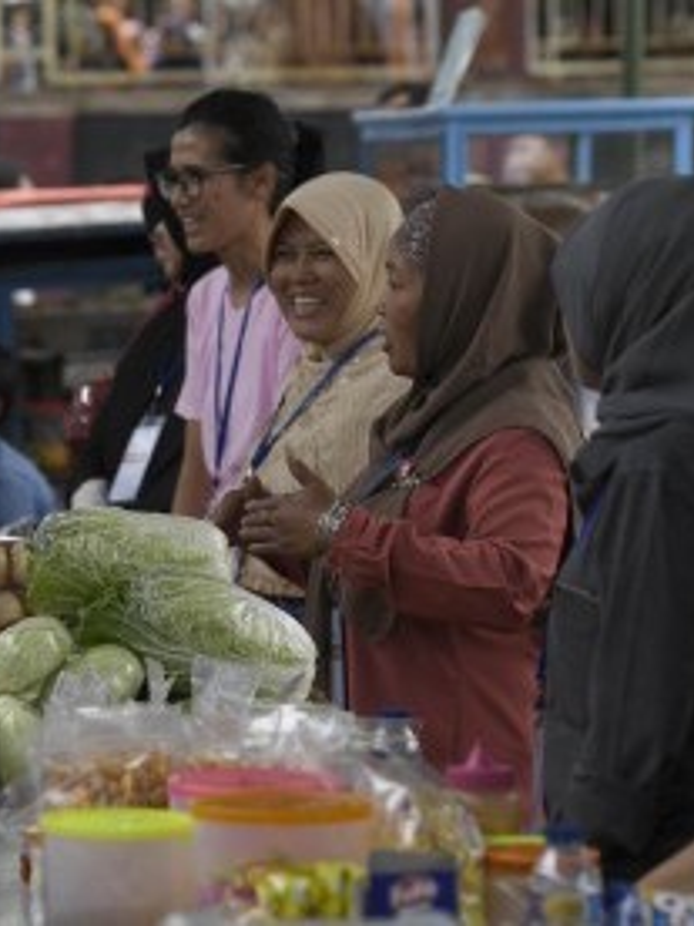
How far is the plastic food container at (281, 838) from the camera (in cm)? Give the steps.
Endpoints: (196, 841), (374, 816)
True size ~ 15.4 cm
Size in pixels = sqrt((374 - 196)**2 + (841 - 816)**2) = 180 px
Focal length ~ 4600 px
Distance from the camera = focal length * true size / size in pixels = 4600 * 15.4 / 180 = 393.6 cm
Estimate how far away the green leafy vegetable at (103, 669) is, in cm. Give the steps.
Endpoints: (73, 654), (140, 692)
True size ~ 10.0 cm
Size in pixels = sqrt((140 - 73)**2 + (692 - 654)**2) = 77 px
Distance from the camera = focal length * true size / size in pixels = 4600 * 10.0 / 77 = 597.4 cm
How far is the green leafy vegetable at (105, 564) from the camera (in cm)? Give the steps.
Endpoints: (26, 571), (234, 571)
True size ~ 28.7 cm
Size in pixels = 234 - 26 = 208 px
Distance from the camera = focal length * true size / size in pixels = 4600 * 28.7 / 208 = 634.7 cm
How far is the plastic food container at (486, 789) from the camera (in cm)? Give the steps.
Endpoints: (466, 756), (521, 831)
True size ~ 8.9 cm
Size in pixels = sqrt((521 - 466)**2 + (831 - 756)**2) = 93 px
Distance from the camera = focal length * true size / size in pixels = 4600 * 8.9 / 93 = 440.2 cm
